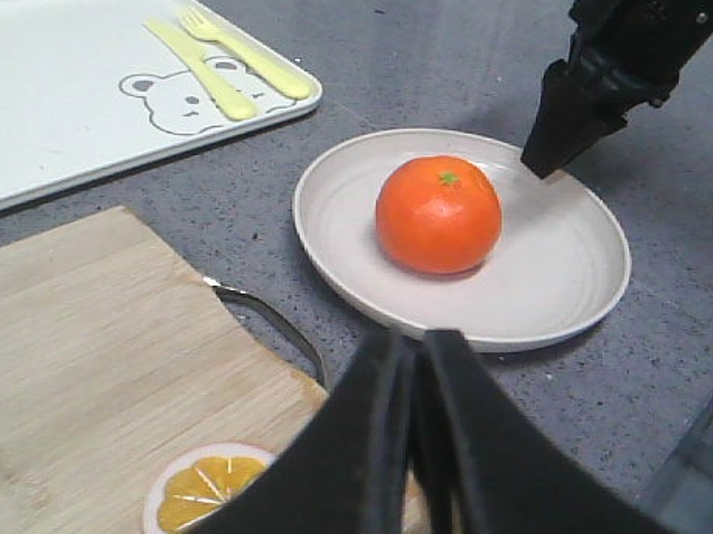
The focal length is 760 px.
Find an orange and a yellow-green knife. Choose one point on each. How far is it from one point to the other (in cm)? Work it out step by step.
Orange: at (438, 218), depth ≈ 41.1 cm
Yellow-green knife: at (232, 101), depth ≈ 54.8 cm
Gap across the image ≈ 16.5 cm
Depth gap = 54.8 - 41.1 = 13.7 cm
Distance = √(gap across the image² + depth gap²) = √(16.5² + 13.7²) = 21.4 cm
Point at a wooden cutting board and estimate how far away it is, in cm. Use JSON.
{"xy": [79, 357], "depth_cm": 33.4}
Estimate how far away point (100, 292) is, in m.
0.368
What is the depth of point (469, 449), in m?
0.082
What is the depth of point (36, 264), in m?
0.376
